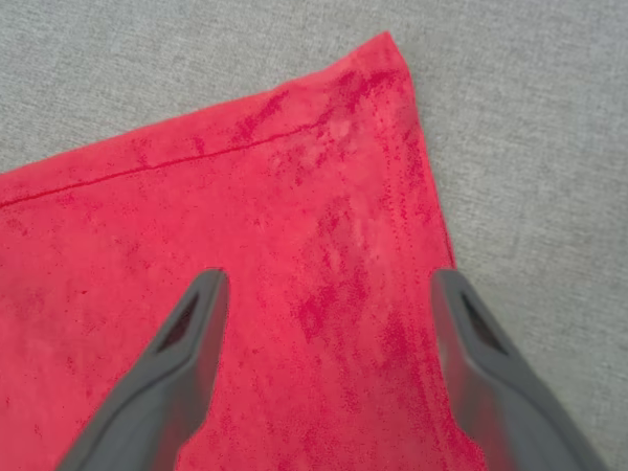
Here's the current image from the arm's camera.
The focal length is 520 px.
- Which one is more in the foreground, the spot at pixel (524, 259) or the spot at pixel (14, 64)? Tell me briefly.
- The spot at pixel (524, 259).
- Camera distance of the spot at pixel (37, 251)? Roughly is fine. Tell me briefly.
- Depth: 8 inches.
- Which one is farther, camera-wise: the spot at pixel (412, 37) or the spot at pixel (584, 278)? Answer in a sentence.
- The spot at pixel (412, 37) is deeper.
